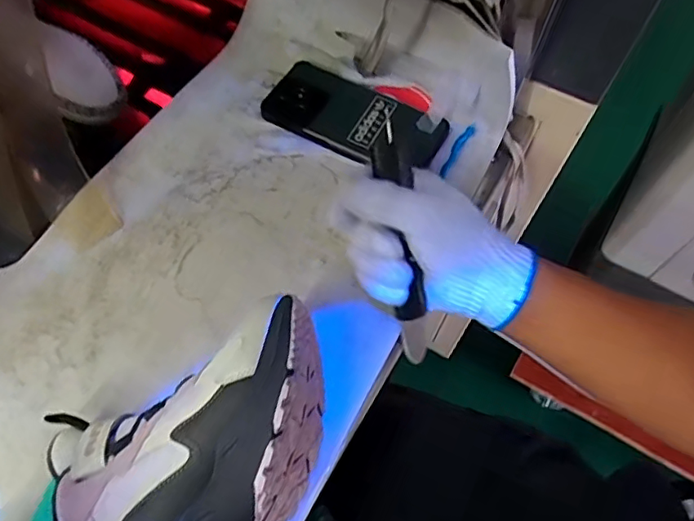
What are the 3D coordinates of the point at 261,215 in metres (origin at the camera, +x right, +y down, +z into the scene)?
(-0.073, -0.038, 0.475)

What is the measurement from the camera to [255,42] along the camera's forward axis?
0.569 m

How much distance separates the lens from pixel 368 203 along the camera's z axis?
374 millimetres

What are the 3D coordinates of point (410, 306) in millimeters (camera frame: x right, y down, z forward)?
(47, 34, 413)

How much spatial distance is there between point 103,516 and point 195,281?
18.9 cm

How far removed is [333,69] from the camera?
0.538 m

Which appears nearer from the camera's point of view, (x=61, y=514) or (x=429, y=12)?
(x=61, y=514)

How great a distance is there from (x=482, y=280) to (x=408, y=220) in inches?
2.67

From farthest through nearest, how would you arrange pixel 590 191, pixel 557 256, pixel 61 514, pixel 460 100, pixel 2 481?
1. pixel 557 256
2. pixel 590 191
3. pixel 460 100
4. pixel 2 481
5. pixel 61 514

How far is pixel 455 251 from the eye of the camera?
382 millimetres

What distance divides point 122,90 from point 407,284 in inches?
15.12

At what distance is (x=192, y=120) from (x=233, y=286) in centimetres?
17.9

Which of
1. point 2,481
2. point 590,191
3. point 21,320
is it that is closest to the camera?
point 2,481

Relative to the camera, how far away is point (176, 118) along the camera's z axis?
0.520 m

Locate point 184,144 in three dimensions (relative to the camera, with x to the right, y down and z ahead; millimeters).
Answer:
(-148, -106, 505)

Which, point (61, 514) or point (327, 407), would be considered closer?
point (61, 514)

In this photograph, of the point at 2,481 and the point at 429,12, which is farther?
the point at 429,12

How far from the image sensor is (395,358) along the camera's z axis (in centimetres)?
43.0

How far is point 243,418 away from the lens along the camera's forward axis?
30.5 centimetres

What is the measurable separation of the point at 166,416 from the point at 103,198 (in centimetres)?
23.0

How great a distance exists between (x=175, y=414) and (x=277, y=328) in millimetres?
75

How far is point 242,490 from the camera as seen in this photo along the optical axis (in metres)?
0.301

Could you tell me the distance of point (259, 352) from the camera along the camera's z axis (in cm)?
32.3
